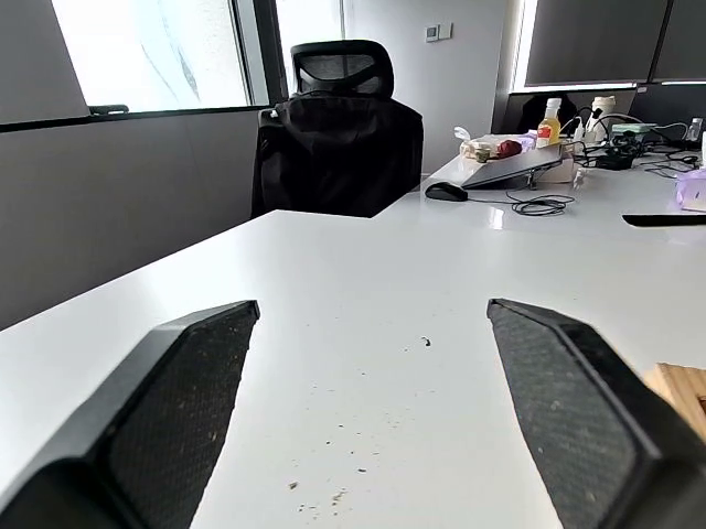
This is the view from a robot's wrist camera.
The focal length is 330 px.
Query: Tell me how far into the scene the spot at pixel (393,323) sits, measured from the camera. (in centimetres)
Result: 36.8 cm
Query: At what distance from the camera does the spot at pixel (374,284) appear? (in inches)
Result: 17.6 in
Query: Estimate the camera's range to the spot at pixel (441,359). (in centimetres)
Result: 31.5 cm
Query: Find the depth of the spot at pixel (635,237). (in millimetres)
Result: 543 mm
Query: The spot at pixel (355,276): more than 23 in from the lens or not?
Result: No
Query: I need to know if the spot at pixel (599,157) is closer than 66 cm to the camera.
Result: No
